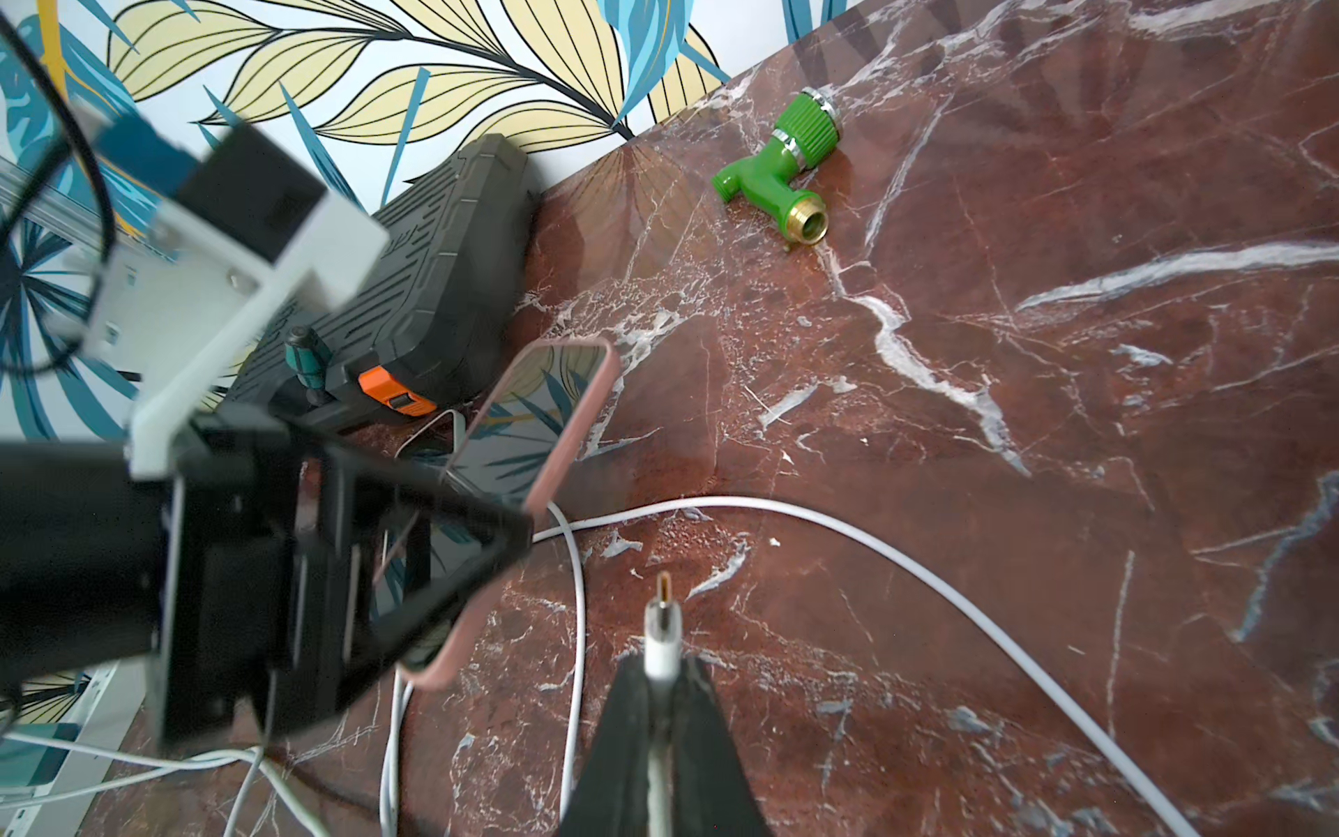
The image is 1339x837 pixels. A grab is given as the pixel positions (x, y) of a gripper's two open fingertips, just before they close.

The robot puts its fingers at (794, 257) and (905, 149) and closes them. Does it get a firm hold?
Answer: No

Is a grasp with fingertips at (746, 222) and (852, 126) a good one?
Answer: Yes

